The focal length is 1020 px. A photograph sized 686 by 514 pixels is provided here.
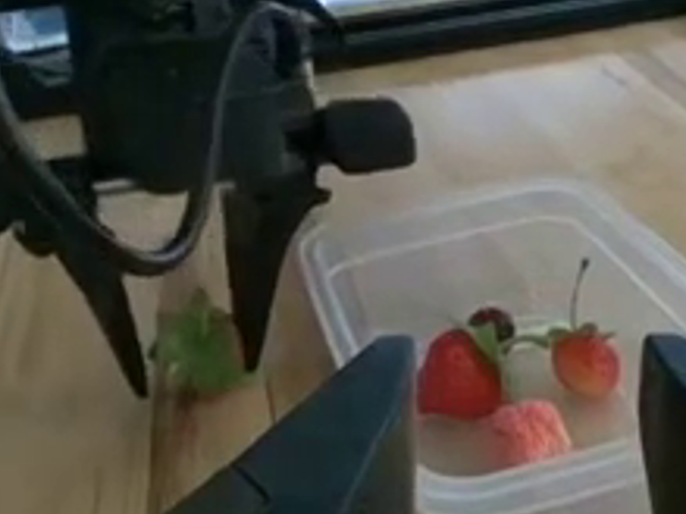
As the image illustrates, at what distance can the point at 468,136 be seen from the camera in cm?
61.1

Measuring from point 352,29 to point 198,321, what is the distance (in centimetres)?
40.1

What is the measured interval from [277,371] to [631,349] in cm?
14.3

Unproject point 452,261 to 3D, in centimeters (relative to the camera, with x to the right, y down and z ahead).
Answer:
(5.2, 0.2, 47.3)

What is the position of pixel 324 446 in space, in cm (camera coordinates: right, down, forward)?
(-0.1, 1.4, 7.9)

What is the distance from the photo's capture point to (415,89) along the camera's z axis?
0.696 m

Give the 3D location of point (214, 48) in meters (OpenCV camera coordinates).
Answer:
(-0.041, -0.068, 0.333)

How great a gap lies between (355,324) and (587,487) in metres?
0.136

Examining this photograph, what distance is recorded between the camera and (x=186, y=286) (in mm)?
495

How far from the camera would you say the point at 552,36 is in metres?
0.763

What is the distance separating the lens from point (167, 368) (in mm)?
433

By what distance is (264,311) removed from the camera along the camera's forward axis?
1.328ft

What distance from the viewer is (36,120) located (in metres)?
0.732

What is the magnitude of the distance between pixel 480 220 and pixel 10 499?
23.7 centimetres

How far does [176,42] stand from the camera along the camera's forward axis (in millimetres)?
329

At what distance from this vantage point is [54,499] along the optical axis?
371 millimetres

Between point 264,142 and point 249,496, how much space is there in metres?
0.288

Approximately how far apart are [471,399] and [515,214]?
14.1 cm
